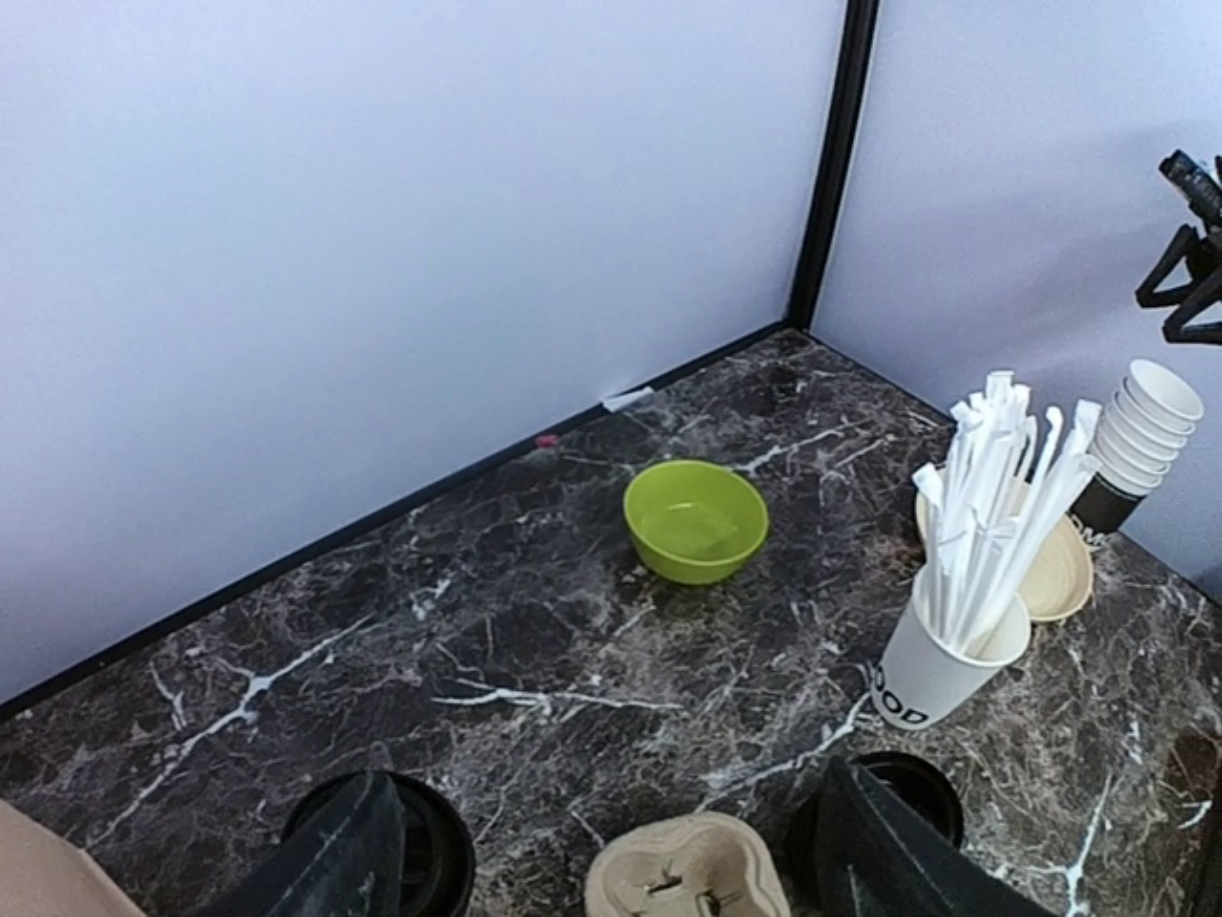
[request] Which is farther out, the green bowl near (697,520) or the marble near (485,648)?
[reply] the green bowl
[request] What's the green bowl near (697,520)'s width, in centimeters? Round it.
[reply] 11 centimeters
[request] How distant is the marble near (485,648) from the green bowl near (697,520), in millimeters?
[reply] 205 millimeters
